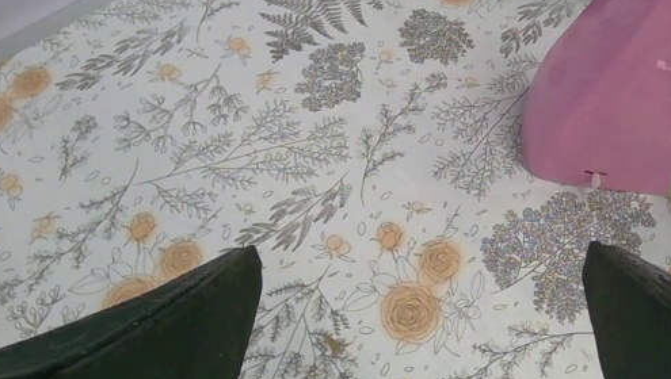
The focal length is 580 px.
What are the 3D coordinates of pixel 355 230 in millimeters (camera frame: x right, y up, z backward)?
(16, -29, -412)

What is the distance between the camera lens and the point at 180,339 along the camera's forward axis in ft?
0.358

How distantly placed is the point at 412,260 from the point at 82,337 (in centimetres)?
32.1

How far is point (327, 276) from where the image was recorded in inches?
15.77

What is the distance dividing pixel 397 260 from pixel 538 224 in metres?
0.104

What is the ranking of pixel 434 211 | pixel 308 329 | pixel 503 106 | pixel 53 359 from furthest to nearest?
pixel 503 106
pixel 434 211
pixel 308 329
pixel 53 359

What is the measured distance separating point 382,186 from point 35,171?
253mm

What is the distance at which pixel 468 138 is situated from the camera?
435mm

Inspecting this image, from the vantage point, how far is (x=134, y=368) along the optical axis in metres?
0.093

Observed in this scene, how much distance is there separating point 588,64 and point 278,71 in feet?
0.809

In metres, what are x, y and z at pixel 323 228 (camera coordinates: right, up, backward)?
(-0.007, -0.027, -0.417)

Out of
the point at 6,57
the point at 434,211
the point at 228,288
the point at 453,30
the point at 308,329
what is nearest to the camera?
the point at 228,288

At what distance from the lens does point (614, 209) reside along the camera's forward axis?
39.7cm

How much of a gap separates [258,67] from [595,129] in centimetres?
26.7

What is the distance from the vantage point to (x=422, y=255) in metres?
0.400

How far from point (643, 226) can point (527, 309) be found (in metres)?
0.107

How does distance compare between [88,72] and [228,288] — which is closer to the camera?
[228,288]

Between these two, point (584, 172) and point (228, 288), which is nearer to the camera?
point (228, 288)

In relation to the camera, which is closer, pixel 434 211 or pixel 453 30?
pixel 434 211

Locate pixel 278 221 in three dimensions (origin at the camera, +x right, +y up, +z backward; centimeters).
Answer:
(-3.8, -2.2, -42.2)

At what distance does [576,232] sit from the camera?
39.4 centimetres

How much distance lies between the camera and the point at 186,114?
1.542 ft

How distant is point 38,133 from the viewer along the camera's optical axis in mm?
476
